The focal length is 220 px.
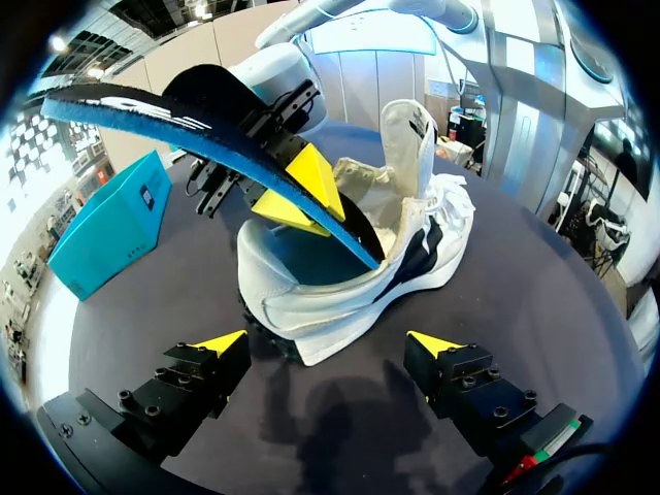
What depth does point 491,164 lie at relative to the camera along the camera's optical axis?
0.577m

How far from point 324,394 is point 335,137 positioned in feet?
2.032

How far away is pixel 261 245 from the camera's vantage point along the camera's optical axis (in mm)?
123

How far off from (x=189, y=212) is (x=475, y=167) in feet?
8.588

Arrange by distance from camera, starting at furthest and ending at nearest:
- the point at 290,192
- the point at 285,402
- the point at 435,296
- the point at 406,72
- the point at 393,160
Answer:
the point at 406,72
the point at 435,296
the point at 393,160
the point at 285,402
the point at 290,192

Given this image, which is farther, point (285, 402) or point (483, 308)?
point (483, 308)

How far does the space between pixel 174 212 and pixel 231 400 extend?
1.405 feet

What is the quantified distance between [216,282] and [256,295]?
16.6 centimetres

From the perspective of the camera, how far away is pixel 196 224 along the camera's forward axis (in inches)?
13.92

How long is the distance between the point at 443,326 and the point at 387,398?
0.287 feet

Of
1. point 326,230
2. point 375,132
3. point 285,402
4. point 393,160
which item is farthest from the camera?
point 375,132

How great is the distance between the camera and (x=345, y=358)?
176 mm

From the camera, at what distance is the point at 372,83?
186.4 cm

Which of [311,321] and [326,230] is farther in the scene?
[311,321]

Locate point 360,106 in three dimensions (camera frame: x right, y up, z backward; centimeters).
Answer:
(36.0, 164.6, -204.8)

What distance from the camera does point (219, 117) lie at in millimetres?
120

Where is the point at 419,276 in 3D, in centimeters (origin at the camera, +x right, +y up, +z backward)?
(8.2, -2.2, -18.6)

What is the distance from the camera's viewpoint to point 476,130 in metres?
1.713

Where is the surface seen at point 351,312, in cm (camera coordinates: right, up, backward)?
(1.7, -4.5, -15.8)

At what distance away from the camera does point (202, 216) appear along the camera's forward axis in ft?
1.215

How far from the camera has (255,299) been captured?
12.3cm

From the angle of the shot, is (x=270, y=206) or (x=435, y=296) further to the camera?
(x=435, y=296)

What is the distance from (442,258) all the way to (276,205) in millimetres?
161
